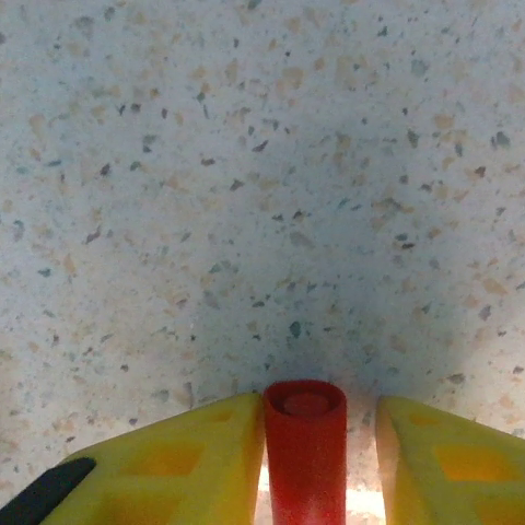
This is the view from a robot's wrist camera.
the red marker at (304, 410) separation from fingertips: 0.9 cm
